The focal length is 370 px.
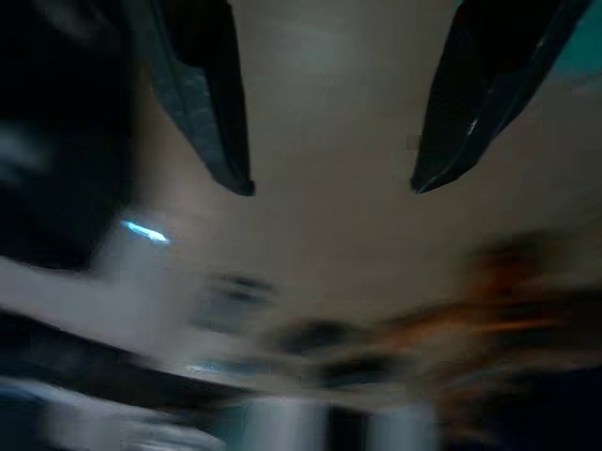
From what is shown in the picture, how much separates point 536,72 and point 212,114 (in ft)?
0.195

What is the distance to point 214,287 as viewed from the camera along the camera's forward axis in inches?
21.68

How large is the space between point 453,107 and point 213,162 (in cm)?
5.3

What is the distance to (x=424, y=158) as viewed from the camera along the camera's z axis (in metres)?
0.103

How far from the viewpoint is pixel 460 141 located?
78 millimetres

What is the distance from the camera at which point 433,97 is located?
0.092m

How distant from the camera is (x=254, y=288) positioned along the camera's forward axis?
0.538 m

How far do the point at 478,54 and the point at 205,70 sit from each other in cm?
5.0

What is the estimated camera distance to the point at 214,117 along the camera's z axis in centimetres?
7.3

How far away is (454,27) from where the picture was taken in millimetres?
77

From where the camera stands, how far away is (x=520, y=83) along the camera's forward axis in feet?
0.219

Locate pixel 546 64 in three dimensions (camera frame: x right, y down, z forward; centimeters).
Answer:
(4.3, -3.1, 6.6)

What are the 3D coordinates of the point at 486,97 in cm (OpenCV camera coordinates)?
(3.4, -2.5, 6.8)

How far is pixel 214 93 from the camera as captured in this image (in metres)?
0.070

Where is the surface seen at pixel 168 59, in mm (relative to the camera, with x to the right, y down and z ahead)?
(-24, -31, 66)
